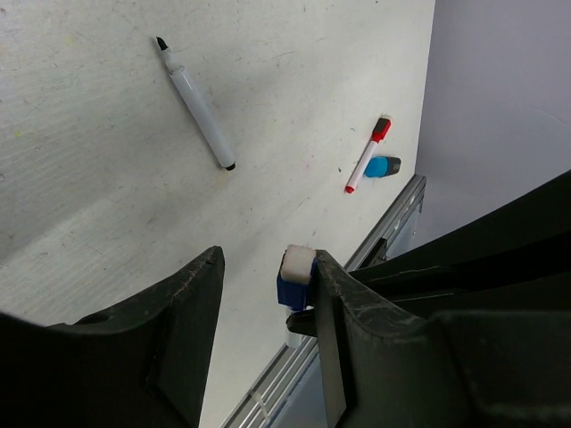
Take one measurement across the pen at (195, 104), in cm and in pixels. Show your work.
Physical size ≈ 8.7 cm
Opposite edges: (157, 36), (233, 169)
Apparent size = √((233 − 157)² + (169 − 36)²) = 153 px
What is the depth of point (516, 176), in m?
0.58
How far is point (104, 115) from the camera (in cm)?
16.0
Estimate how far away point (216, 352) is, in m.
0.29
